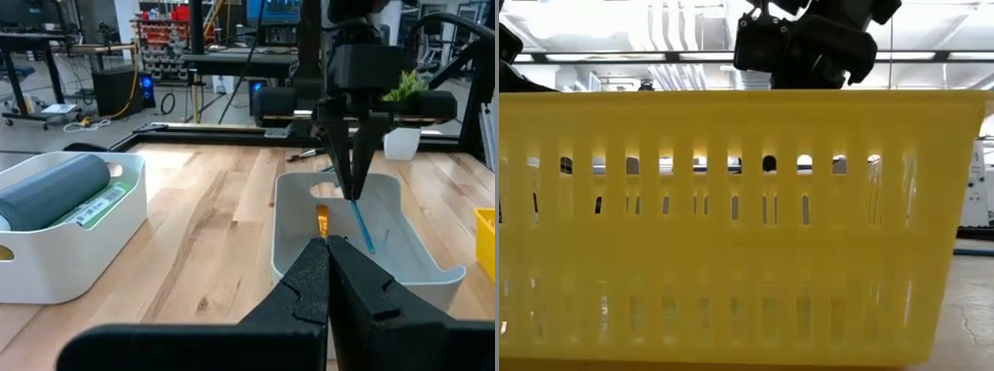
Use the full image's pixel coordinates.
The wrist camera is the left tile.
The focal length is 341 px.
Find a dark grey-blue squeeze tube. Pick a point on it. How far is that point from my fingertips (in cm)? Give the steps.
Where the fingertips would meet: at (323, 251), depth ~ 11.0 cm
Dark grey-blue squeeze tube: at (44, 194), depth ~ 33.7 cm
Forward = object depth - fingertip depth = 33.7 - 11.0 = 22.7 cm
Right of the fingertips ~ -25.9 cm
Down from the fingertips ~ -1.7 cm
Total distance = sqrt(forward**2 + right**2 + down**2) = sqrt(22.7**2 + (-25.9)**2 + (-1.7)**2) = 34.5 cm
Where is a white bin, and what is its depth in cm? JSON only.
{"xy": [17, 246], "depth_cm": 27.7}
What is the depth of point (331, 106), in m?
0.31
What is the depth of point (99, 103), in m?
3.30
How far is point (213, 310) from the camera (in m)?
0.31
